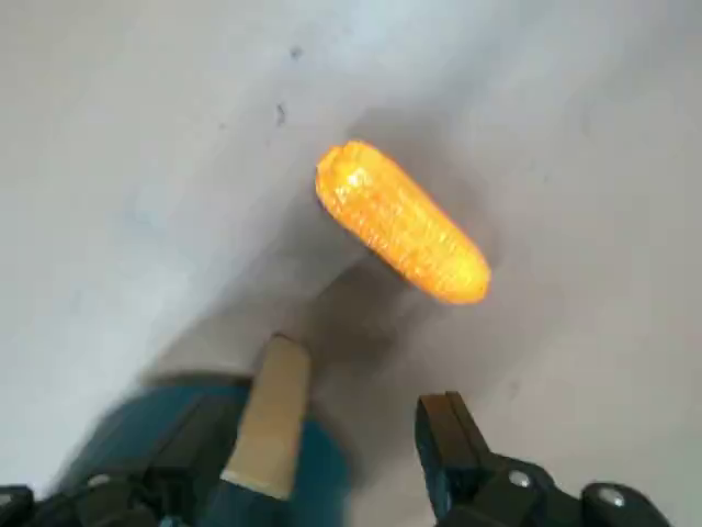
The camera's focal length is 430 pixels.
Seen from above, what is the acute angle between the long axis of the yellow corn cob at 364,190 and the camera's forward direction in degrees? About 50 degrees
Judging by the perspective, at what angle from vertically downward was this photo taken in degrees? About 23 degrees
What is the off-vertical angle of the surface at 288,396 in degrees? About 0 degrees
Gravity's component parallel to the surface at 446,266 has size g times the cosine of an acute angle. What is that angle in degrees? About 79 degrees
